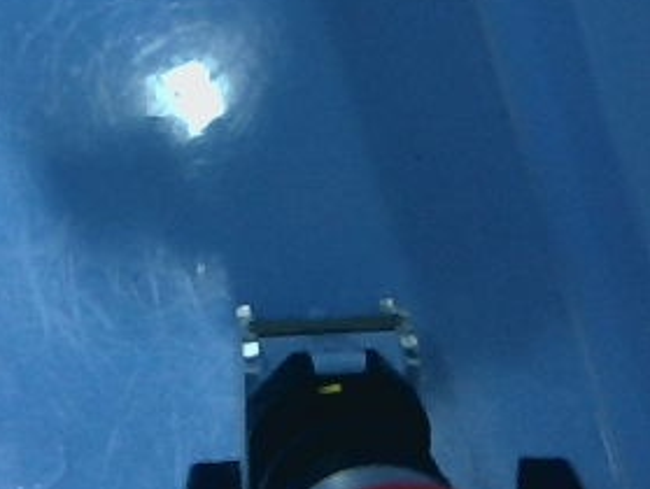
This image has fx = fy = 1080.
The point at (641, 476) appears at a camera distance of 20.6 centimeters.
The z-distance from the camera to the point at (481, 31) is 18.5 centimeters.
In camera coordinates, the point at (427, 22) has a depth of 18.4 centimeters.
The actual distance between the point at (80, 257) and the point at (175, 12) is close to 4.8 centimeters.
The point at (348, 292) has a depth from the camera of 20.0 centimeters.
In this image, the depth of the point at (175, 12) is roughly 18.4 centimeters.
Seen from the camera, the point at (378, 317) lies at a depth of 19.8 centimeters.
